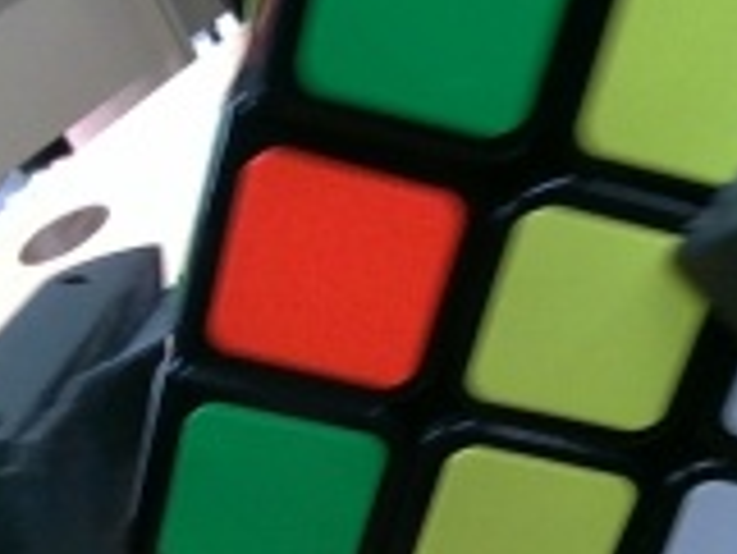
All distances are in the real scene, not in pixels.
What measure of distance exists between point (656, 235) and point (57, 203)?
0.48 meters

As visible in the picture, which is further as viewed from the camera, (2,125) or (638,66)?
(2,125)

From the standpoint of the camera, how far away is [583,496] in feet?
0.33

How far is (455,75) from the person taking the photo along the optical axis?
0.296 ft

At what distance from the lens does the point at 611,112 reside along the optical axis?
0.09 metres

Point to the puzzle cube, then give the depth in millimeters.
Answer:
(496,240), 94 millimeters

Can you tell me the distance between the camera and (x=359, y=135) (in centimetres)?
9.2

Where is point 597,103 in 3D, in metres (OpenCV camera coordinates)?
(0.021, -0.016, 0.091)

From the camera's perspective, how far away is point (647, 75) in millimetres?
90

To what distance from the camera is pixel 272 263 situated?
3.76 inches

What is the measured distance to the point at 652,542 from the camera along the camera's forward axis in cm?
10.2

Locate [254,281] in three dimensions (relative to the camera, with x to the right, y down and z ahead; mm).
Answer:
(-11, 0, 96)

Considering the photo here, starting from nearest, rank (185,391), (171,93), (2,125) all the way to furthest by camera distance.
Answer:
(185,391), (171,93), (2,125)

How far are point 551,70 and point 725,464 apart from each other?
0.144ft

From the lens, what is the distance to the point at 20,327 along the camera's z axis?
0.09 metres

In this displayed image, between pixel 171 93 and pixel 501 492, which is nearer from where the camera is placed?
pixel 501 492

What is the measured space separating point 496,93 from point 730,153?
0.02 meters
